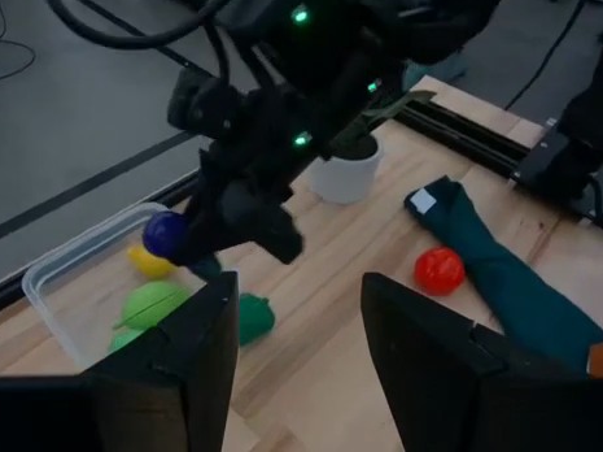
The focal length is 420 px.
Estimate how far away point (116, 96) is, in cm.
233.5
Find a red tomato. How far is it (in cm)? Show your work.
Location: (437, 270)
Opposite edges: (422, 254), (455, 287)
Size in pixels = sqrt((455 - 422)^2 + (287 - 254)^2) = 47 px
Physical size: about 5.2 cm
Depth = focal length * physical size / size in pixels = 420 * 5.2 / 47 = 46.5 cm
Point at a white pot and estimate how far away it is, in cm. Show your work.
Location: (342, 178)
Opposite edges: (310, 188), (376, 168)
Size in pixels = sqrt((376 - 310)^2 + (188 - 168)^2) = 69 px
Physical size: about 9.8 cm
Depth = focal length * physical size / size in pixels = 420 * 9.8 / 69 = 59.7 cm
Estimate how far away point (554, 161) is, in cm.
61.8
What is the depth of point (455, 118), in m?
0.73
